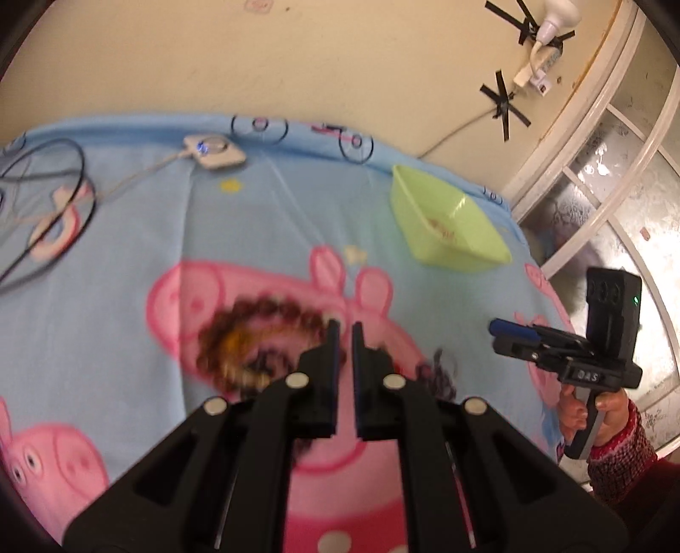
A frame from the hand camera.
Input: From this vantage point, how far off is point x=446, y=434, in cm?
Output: approximately 6.3 centimeters
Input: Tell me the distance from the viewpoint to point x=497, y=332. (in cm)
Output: approximately 22.3 centimeters
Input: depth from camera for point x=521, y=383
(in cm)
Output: approximately 25.4 centimeters
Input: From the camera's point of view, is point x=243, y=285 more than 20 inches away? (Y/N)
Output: N
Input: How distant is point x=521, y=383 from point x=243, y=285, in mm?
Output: approximately 338 millimeters
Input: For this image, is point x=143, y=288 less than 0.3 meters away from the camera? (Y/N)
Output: Y
